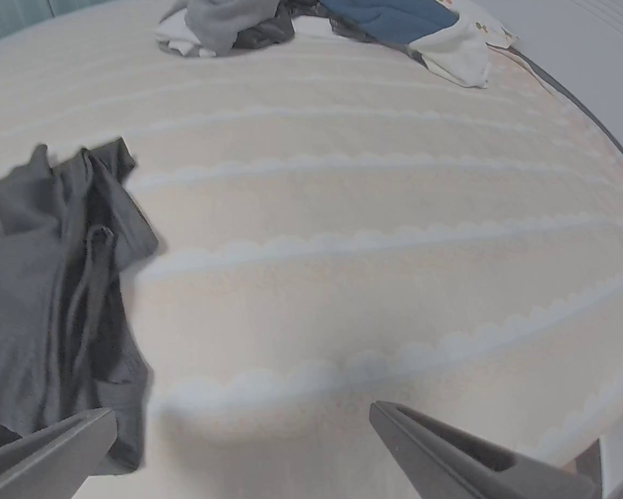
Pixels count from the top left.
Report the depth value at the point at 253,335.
I'd say 0.136 meters.
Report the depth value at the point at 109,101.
I'd say 0.240 meters.
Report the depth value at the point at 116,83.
I'd say 0.264 meters.
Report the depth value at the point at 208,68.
I'd say 0.298 meters.
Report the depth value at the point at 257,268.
I'd say 0.158 meters.
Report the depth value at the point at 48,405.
I'd say 0.080 meters.
